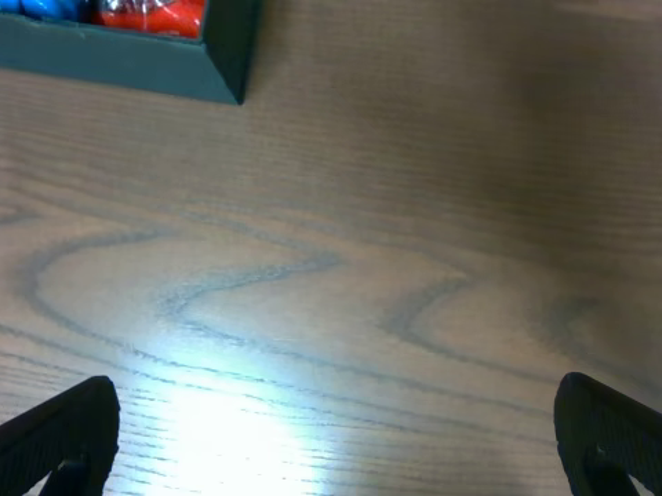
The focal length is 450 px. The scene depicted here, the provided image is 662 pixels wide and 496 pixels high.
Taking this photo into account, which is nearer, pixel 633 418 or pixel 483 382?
pixel 633 418

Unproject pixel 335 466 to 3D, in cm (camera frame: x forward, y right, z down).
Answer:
(27.1, 0.3, 13.2)

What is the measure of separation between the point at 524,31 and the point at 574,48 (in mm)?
33

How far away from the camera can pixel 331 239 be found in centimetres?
27.7

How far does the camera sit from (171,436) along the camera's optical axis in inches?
10.75

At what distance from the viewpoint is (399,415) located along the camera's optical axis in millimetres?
271

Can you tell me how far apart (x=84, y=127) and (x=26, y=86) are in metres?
0.047

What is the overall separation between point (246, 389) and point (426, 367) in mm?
111

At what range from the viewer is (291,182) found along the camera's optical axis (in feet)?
0.914

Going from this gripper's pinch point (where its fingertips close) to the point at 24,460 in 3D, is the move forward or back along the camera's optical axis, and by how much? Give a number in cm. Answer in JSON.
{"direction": "back", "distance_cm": 2.7}

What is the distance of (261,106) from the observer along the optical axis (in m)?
0.281

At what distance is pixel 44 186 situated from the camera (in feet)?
0.921

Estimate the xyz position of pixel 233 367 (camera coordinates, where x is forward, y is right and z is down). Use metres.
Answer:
(0.274, -0.060, 0.073)

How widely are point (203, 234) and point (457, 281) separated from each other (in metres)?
0.159

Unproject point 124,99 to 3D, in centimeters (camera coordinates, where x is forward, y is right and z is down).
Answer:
(28.2, -13.1, -9.4)

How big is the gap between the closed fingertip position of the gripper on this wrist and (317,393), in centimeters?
18.6

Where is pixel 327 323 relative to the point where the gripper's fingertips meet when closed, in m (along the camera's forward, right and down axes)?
(0.179, -0.002, 0.012)

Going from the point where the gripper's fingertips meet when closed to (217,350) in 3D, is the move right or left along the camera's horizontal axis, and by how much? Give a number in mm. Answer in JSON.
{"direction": "left", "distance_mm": 69}

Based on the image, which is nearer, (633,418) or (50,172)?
(633,418)

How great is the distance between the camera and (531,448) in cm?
26.9

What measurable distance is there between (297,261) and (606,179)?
19.8 centimetres

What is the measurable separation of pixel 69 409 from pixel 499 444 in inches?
10.14

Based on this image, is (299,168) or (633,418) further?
(299,168)

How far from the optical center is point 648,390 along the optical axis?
269 mm

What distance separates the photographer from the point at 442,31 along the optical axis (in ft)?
0.924
